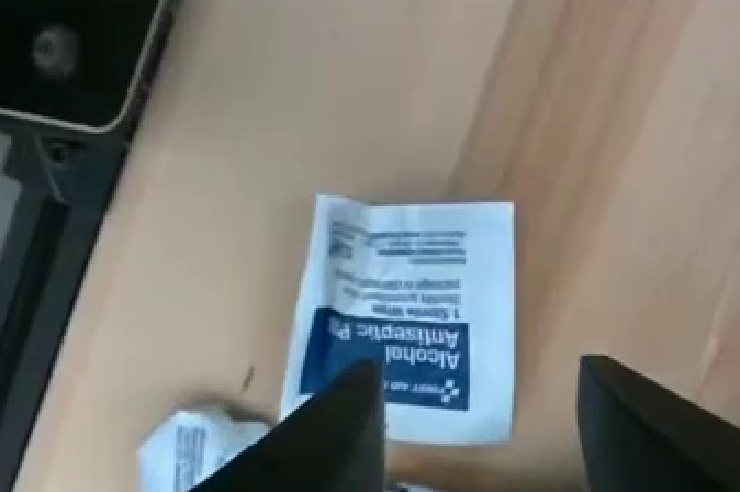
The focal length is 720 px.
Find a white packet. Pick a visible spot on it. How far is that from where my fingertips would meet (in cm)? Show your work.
Where the fingertips would meet: pixel (499, 397), depth ≈ 10.9 cm
White packet: pixel (405, 306), depth ≈ 14.0 cm
Forward = object depth − fingertip depth = 14.0 − 10.9 = 3.1 cm
Right of the fingertips ≈ -1.5 cm
Down from the fingertips ≈ -1.2 cm
Total distance = √(forward² + right² + down²) = √(3.1² + (-1.5)² + (-1.2)²) = 3.6 cm
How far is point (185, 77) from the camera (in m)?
0.150
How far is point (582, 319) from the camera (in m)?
0.143
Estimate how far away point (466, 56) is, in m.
0.142
